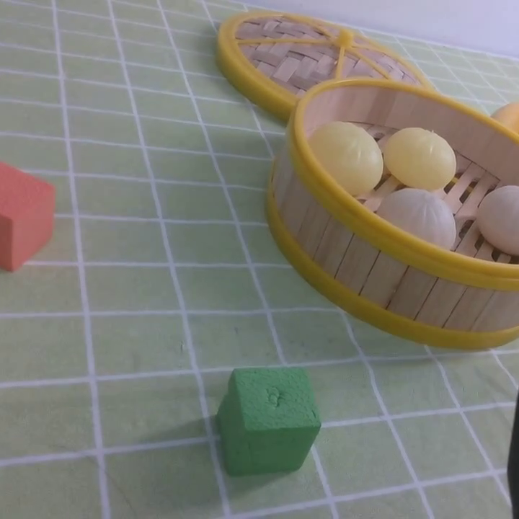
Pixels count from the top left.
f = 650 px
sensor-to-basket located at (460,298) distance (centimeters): 37.4
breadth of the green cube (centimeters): 4.8
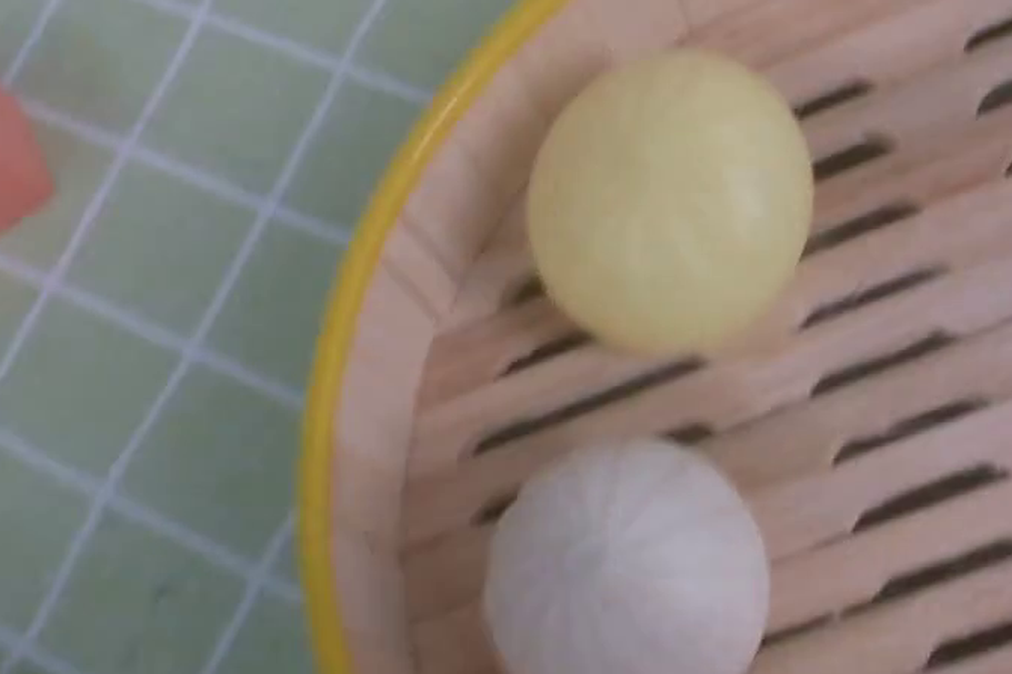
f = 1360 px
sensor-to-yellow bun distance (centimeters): 27.3
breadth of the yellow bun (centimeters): 5.8
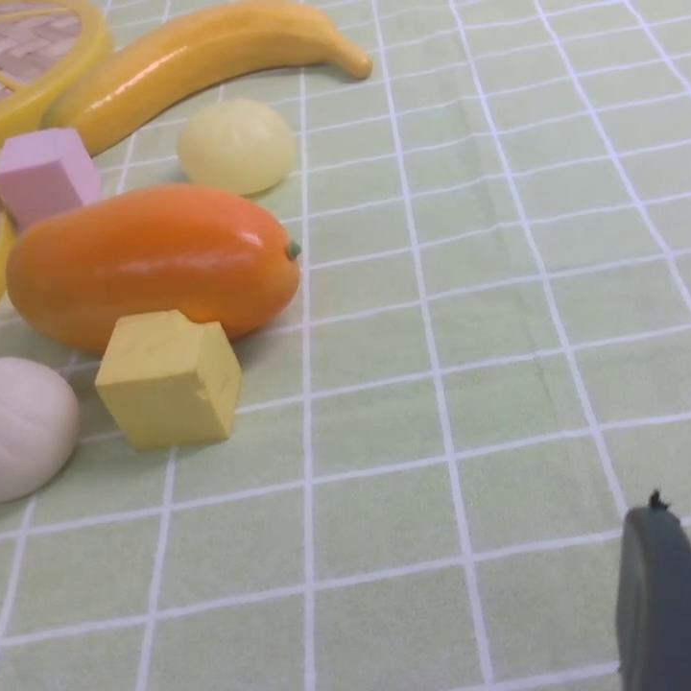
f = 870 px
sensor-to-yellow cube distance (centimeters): 30.0
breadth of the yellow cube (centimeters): 5.3
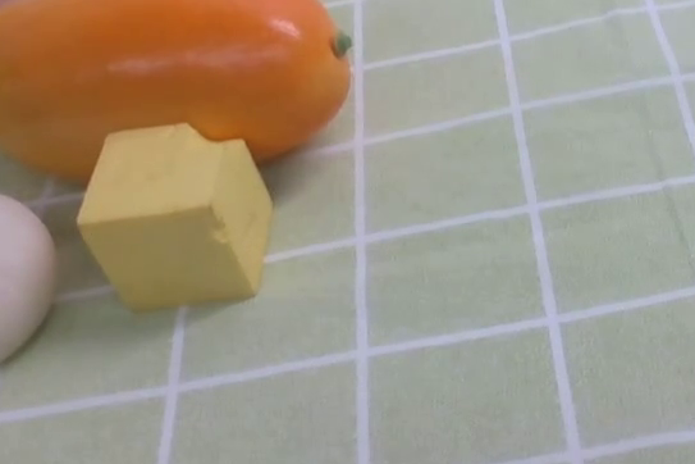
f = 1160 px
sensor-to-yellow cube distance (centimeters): 30.1
